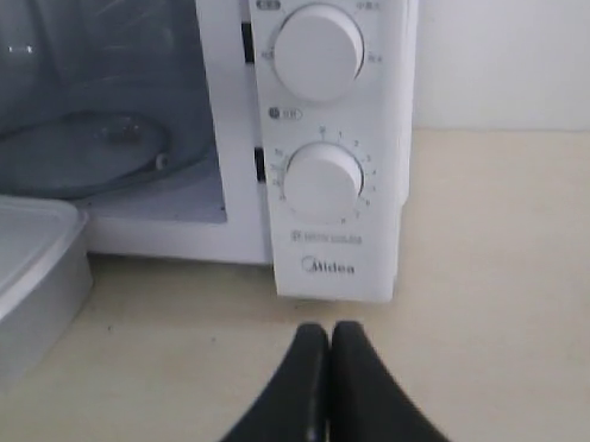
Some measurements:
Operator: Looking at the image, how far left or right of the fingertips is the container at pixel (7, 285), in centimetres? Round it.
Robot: Left 19 centimetres.
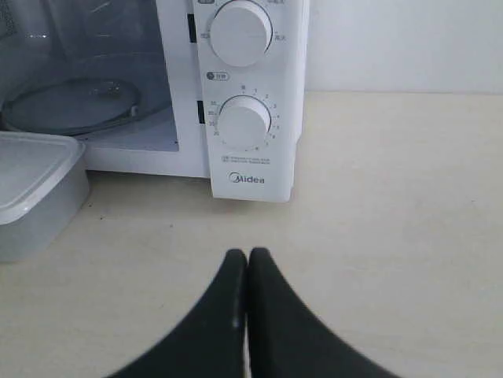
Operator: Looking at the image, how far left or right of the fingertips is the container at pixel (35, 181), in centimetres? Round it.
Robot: Left 19 centimetres.
